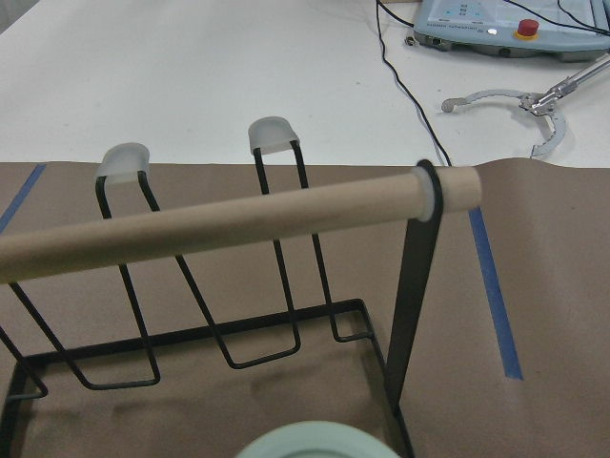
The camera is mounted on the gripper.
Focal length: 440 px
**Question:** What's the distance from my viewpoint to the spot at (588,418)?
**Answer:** 25.3 centimeters or so.

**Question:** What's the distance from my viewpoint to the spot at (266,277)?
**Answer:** 32.9 centimeters or so.

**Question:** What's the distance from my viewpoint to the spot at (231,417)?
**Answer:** 26.2 centimeters or so.

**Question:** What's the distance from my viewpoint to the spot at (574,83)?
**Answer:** 60.3 centimeters or so.

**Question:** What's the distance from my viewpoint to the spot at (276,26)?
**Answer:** 83.4 centimeters or so.

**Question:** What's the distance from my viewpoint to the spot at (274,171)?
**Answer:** 40.7 centimeters or so.

